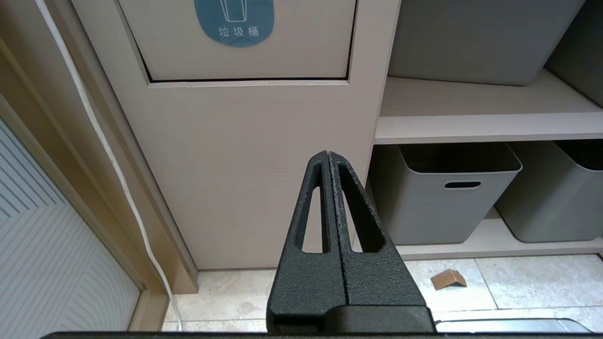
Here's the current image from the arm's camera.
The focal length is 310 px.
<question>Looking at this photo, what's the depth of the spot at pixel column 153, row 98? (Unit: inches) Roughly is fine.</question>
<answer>About 18 in from the camera.</answer>
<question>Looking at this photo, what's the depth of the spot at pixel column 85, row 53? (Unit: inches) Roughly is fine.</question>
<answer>About 16 in from the camera.</answer>
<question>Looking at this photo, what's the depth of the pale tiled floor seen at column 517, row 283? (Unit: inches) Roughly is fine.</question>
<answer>About 32 in from the camera.</answer>
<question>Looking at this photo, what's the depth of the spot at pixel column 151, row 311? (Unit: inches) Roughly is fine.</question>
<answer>About 27 in from the camera.</answer>
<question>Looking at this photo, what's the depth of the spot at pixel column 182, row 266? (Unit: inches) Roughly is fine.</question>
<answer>About 28 in from the camera.</answer>
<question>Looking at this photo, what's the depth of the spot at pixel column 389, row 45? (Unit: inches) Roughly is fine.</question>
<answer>About 17 in from the camera.</answer>
